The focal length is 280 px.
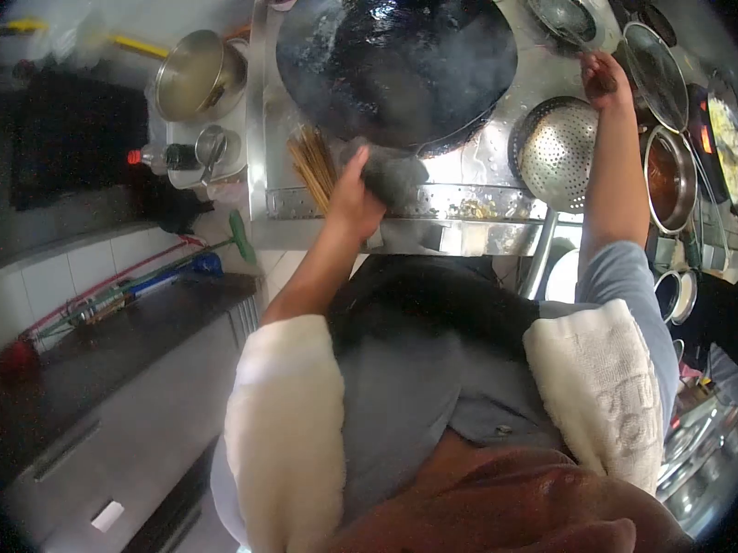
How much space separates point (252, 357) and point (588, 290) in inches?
13.33

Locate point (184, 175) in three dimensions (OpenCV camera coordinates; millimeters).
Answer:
(-607, -326, 742)

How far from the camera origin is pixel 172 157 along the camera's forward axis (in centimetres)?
60.1

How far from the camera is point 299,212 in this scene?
0.681 meters

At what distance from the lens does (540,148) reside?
19.45 inches

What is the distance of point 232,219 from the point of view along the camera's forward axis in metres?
1.459

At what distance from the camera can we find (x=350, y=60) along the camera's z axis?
0.454m

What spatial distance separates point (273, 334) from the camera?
0.681 ft

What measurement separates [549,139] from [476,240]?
29.7 centimetres

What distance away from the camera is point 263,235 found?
2.340ft

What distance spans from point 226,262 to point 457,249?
1406 millimetres

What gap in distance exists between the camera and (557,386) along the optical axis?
13.7 centimetres

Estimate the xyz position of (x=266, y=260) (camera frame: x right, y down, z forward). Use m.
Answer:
(-0.565, -0.083, 1.497)

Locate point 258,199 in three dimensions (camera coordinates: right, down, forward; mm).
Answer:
(-285, -198, 674)

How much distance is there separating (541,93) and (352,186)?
0.554 metres

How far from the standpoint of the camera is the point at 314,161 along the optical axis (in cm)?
56.9
